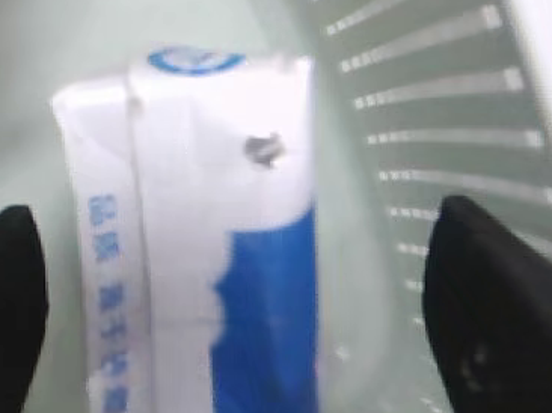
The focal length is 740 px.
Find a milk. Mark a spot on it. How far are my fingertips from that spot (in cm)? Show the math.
Where the fingertips would meet: pixel (241, 264), depth ~ 12.1 cm
Milk: pixel (193, 229), depth ~ 11.4 cm
Ahead = object depth - fingertip depth = 11.4 - 12.1 = -0.7 cm
Right of the fingertips ~ -0.7 cm
Down from the fingertips ~ -0.7 cm
Straight-line distance = sqrt(ahead**2 + right**2 + down**2) = sqrt((-0.7)**2 + (-0.7)**2 + (-0.7)**2) = 1.2 cm
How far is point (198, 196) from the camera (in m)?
0.114
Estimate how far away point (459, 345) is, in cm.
10.8
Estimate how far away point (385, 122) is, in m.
0.229
